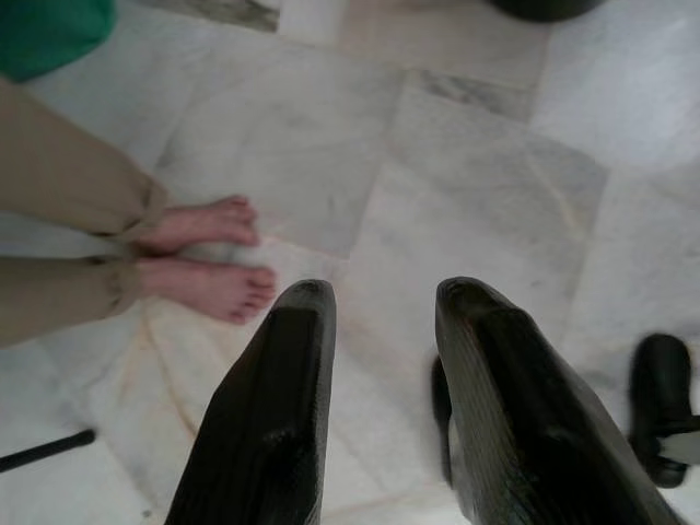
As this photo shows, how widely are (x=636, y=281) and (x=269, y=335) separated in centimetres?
71.1

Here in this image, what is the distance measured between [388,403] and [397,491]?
12.8 centimetres

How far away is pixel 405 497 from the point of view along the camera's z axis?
0.642 m

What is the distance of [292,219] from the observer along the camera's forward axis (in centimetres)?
71.5

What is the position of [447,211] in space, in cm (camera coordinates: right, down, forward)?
(14.6, -7.4, 68.1)

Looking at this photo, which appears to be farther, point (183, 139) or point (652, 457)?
point (183, 139)

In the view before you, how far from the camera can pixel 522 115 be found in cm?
68.1

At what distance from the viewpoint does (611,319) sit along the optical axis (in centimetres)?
63.8

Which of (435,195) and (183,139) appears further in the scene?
(183,139)

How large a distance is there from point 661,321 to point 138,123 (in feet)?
3.111

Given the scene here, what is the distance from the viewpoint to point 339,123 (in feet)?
2.366

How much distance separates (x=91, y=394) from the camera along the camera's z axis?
0.757m

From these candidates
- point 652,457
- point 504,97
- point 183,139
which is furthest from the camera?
point 183,139

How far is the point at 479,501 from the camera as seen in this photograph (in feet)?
0.250

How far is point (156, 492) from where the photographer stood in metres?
0.719

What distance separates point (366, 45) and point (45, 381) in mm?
810

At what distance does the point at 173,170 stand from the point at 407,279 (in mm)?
465

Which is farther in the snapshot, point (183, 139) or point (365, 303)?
point (183, 139)

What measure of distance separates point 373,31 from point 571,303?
0.536 m

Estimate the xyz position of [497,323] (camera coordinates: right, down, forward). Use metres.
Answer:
(0.024, 0.011, 0.073)

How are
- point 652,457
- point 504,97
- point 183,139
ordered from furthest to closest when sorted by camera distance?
1. point 183,139
2. point 504,97
3. point 652,457

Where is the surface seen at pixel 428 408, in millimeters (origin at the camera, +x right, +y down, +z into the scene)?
(111, 221, 651)

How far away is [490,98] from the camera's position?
69.1cm
